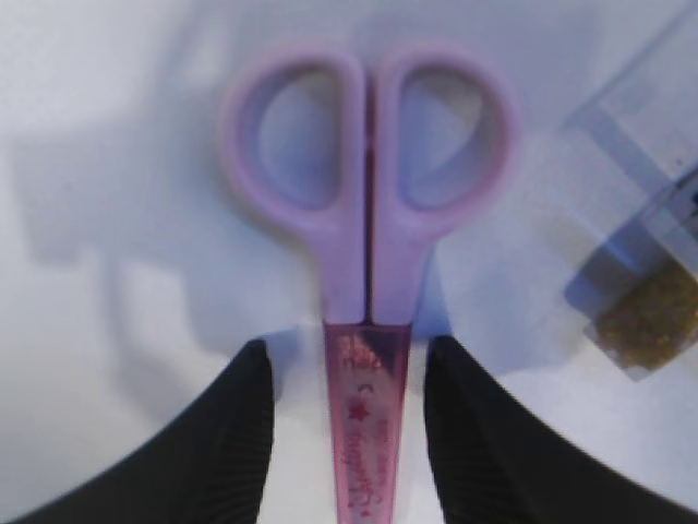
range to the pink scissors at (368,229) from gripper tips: 1.3 inches.
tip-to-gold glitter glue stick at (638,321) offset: 2.2 inches right / 0.7 inches up / 0.5 inches back.
